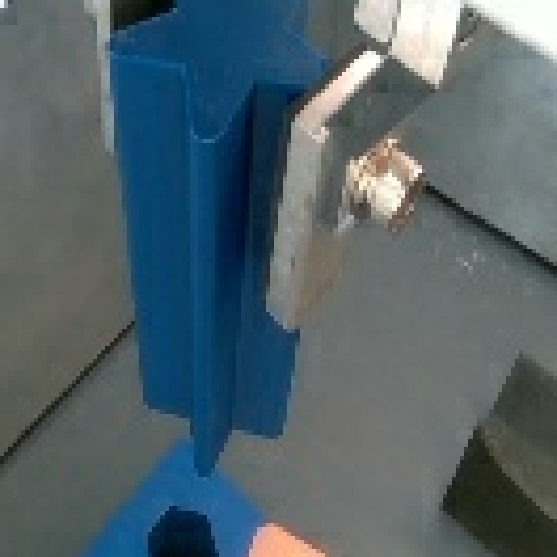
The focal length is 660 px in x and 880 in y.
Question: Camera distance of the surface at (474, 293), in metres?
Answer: approximately 0.605 m

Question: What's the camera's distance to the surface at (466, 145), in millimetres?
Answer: approximately 656 mm

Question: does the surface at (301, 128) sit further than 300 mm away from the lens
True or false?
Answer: false

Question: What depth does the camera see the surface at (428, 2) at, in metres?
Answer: approximately 0.100 m

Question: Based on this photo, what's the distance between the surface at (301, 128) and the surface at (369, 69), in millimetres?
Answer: approximately 13 mm

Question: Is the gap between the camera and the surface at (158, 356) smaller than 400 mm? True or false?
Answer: true

